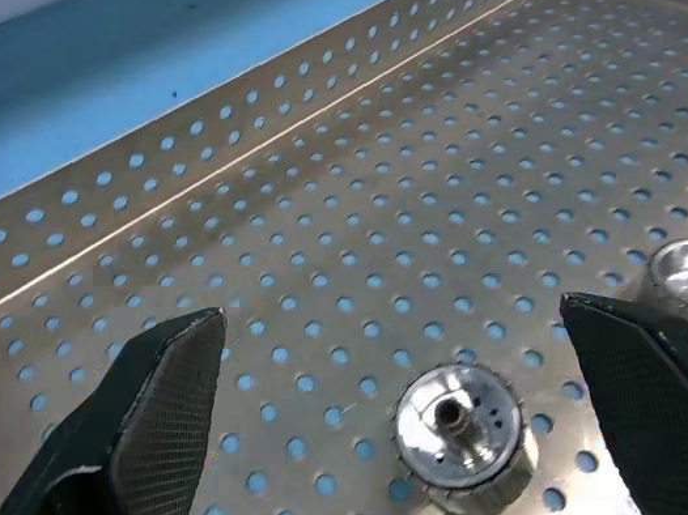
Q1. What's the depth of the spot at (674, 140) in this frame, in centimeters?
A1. 24.2

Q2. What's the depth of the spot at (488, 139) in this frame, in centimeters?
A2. 25.5

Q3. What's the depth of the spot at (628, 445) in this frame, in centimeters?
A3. 8.3

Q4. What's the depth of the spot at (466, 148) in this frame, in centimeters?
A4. 25.3

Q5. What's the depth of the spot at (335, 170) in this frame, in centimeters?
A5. 25.2

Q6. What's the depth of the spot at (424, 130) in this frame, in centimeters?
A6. 26.3

